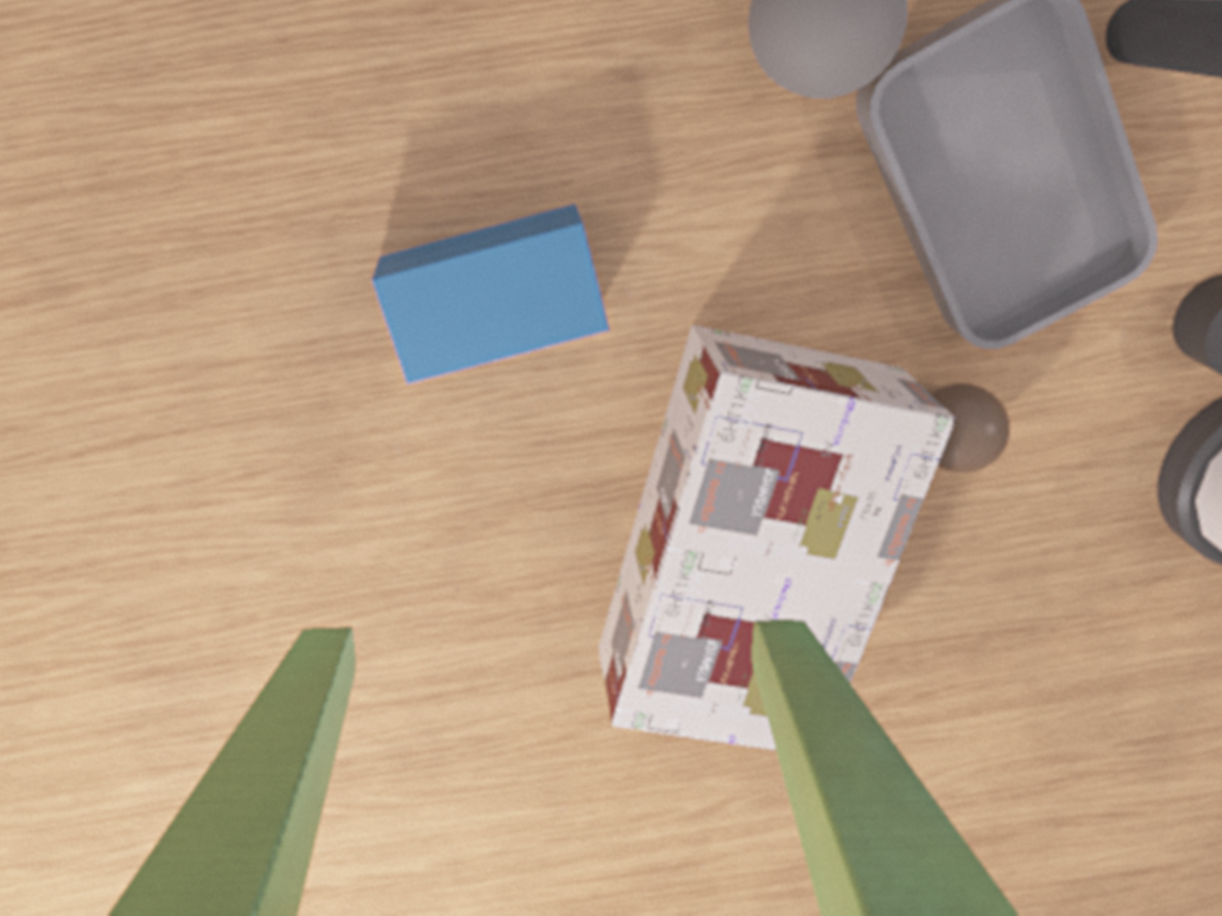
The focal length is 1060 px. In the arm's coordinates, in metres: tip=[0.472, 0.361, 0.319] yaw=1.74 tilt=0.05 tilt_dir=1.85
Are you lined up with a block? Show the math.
Block: at (491, 294)
Spot straight below the gripper: (506, 190)
Gap right in the image ≈ -0.008 m
Gap up in the image ≈ -0.032 m
Image right, in the arm's axes = (cos(yaw), sin(yaw)) = (cos(1.74), sin(1.74)) = (-0.168, 0.986)
Image up, in the arm's axes = (-sin(yaw), cos(yaw)) = (-0.986, -0.168)
Move = gap right × image right + gap up × image up = -0.008 × (-0.168, 0.986) + (-0.032) × (-0.986, -0.168) = (0.033, -0.003) m
Target = tip + move = (0.472, 0.361) + (0.033, -0.003) = (0.505, 0.358) m
Distance to move = √(0.033² + (-0.003)²) = 0.033 m
Lined up (within 0.02 m)? 0.033 ≥ 0.02, so no
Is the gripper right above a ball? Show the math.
Ball: at (827, 16)
Spot straight below the gripper: (506, 190)
Gap right in the image ≈ 0.111 m
Gap up in the image ≈ 0.068 m
Image right, in the arm's axes = (cos(yaw), sin(yaw)) = (cos(1.74), sin(1.74)) = (-0.168, 0.986)
Image up, in the arm's axes = (-sin(yaw), cos(yaw)) = (-0.986, -0.168)
Move = gap right × image right + gap up × image up = 0.111 × (-0.168, 0.986) + 0.068 × (-0.986, -0.168) = (-0.086, 0.098) m
Target = tip + move = (0.472, 0.361) + (-0.086, 0.098) = (0.386, 0.459) m
Distance to move = √((-0.086)² + 0.098²) = 0.130 m
Lined up (within 0.02 m)? 0.130 ≥ 0.02, so no
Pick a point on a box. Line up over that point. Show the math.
Box: at (762, 525)
Spot straight below the gripper: (506, 190)
Gap right in the image ≈ 0.099 m
Gap up in the image ≈ -0.126 m
Image right, in the arm's axes = (cos(yaw), sin(yaw)) = (cos(1.74), sin(1.74)) = (-0.168, 0.986)
Image up, in the arm's axes = (-sin(yaw), cos(yaw)) = (-0.986, -0.168)
Move = gap right × image right + gap up × image up = 0.099 × (-0.168, 0.986) + (-0.126) × (-0.986, -0.168) = (0.108, 0.119) m
Target = tip + move = (0.472, 0.361) + (0.108, 0.119) = (0.580, 0.480) m
Distance to move = √(0.108² + 0.119²) = 0.161 m
Lined up already (within 0.02 m)? 0.161 ≥ 0.02, so no
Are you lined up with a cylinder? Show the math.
Cylinder: at (1180, 35)
Spot straight below the gripper: (506, 190)
Gap right in the image ≈ 0.242 m
Gap up in the image ≈ 0.059 m
Image right, in the arm's axes = (cos(yaw), sin(yaw)) = (cos(1.74), sin(1.74)) = (-0.168, 0.986)
Image up, in the arm's axes = (-sin(yaw), cos(yaw)) = (-0.986, -0.168)
Move = gap right × image right + gap up × image up = 0.242 × (-0.168, 0.986) + 0.059 × (-0.986, -0.168) = (-0.099, 0.229) m
Target = tip + move = (0.472, 0.361) + (-0.099, 0.229) = (0.373, 0.590) m
Distance to move = √((-0.099)² + 0.229²) = 0.249 m
Lined up (within 0.02 m)? 0.249 ≥ 0.02, so no
